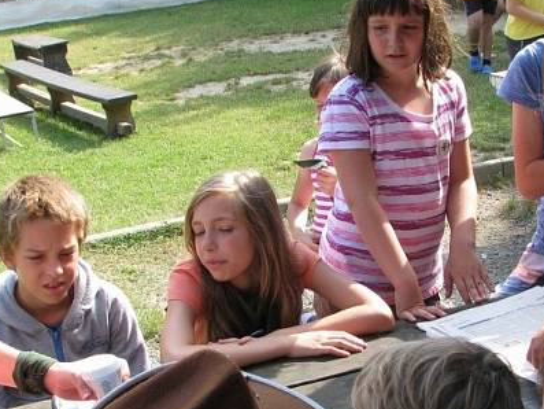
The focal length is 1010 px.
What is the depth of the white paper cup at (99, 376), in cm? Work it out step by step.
Edge pixels: (82, 359), (109, 394)
Actual span ≈ 9.5 cm
Span in pixels = √((109 − 82)² + (394 − 359)²) = 44 px
Depth = focal length × actual span / span in pixels = 1010 × 9.5 / 44 = 218.1 cm
